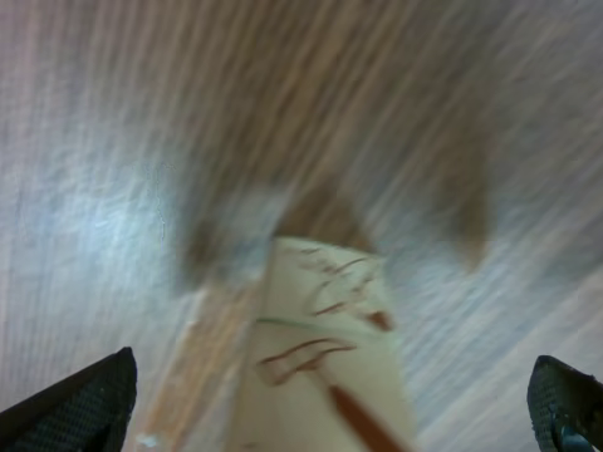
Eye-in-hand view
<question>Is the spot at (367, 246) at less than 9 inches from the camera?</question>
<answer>Yes</answer>
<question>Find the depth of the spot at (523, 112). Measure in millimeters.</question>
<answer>85 millimeters.</answer>
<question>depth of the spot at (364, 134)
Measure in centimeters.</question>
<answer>Estimated at 9.0 centimeters.</answer>
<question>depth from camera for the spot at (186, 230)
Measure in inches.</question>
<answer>4.1 inches from the camera.</answer>
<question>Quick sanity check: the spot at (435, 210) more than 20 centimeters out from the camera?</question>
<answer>No</answer>
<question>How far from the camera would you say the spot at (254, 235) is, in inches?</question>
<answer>Close to 4.1 inches.</answer>
